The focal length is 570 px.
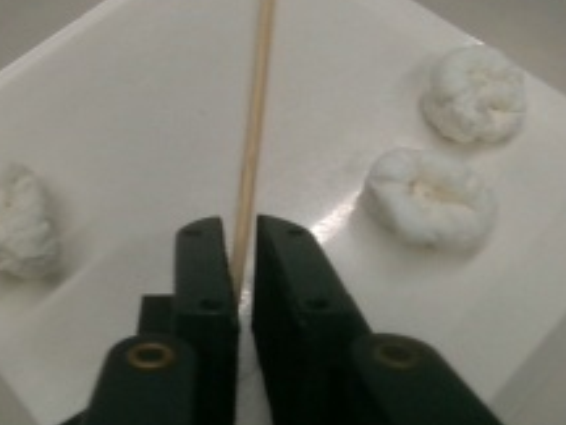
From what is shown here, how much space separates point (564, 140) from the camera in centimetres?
13.9

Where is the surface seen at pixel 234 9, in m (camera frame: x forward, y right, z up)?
(0.150, -0.013, 0.053)

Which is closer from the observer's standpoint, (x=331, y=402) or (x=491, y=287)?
(x=331, y=402)

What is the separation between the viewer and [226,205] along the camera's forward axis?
12.3 cm

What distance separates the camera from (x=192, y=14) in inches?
5.85

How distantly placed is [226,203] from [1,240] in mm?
47

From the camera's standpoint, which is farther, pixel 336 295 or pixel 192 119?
pixel 192 119

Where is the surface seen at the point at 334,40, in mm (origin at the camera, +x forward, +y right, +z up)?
(148, 12, 43)

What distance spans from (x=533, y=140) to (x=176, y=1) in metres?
0.093

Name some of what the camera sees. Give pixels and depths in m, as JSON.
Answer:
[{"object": "thin wooden skewer", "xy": [260, 77], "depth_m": 0.141}]

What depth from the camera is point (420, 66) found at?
146 mm

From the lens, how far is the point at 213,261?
8.2cm

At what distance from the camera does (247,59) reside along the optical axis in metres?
0.143

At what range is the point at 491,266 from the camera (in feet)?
0.404

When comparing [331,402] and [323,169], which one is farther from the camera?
[323,169]

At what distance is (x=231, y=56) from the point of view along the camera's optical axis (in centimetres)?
14.3

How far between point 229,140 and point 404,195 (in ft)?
0.136

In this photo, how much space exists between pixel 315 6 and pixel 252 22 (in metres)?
0.017
